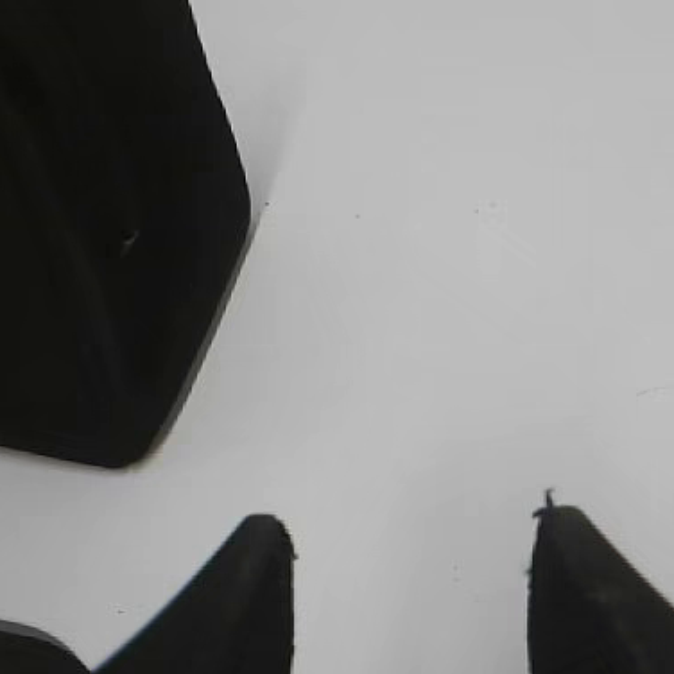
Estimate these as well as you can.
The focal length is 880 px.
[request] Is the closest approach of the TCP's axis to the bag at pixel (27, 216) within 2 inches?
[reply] no
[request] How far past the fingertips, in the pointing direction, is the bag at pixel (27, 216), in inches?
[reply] 8.4
